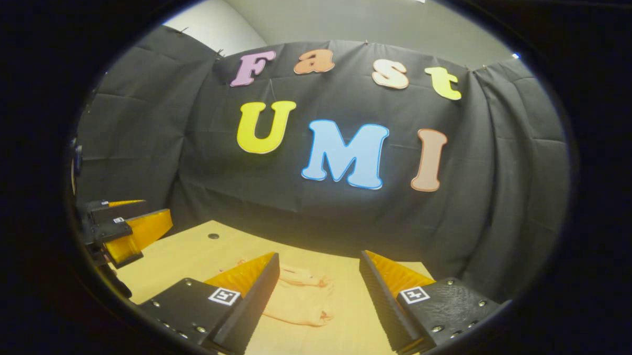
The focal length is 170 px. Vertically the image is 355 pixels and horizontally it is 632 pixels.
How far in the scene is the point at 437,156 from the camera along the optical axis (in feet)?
1.944

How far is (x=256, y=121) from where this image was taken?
2.471 ft

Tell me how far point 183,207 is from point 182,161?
0.321 meters

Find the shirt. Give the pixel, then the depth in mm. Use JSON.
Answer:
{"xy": [298, 307], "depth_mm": 314}

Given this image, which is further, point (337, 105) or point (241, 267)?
point (337, 105)

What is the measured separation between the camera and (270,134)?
73.3 cm

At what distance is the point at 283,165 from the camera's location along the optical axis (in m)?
0.716

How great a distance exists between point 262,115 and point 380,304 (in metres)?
0.874

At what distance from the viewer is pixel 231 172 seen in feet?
2.463

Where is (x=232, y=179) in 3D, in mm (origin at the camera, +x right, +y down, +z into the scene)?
(-407, 9, 749)

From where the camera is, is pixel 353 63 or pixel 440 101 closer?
pixel 440 101

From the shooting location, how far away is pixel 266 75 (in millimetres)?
793

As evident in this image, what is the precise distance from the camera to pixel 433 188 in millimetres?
593

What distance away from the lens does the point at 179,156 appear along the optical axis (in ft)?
2.537

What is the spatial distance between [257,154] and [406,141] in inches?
26.08

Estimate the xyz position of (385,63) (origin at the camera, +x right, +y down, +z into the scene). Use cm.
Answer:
(38.4, -73.9, 67.7)

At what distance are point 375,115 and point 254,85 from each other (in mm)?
699

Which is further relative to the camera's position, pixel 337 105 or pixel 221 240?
pixel 337 105
